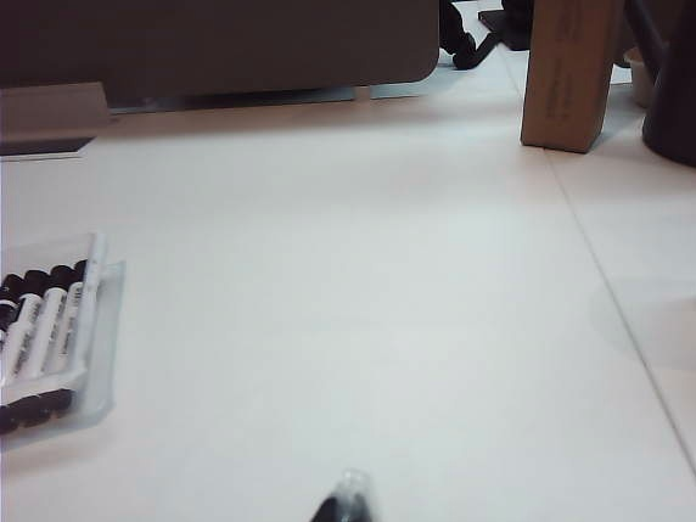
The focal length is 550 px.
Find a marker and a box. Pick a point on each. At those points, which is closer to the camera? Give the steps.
Marker: pixel (61, 276), depth ≈ 38.7 cm
Box: pixel (574, 31), depth ≈ 50.2 cm
Depths: 38.7 < 50.2
Answer: marker
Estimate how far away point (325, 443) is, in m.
0.272
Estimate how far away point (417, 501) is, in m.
0.242
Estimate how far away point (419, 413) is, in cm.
28.5
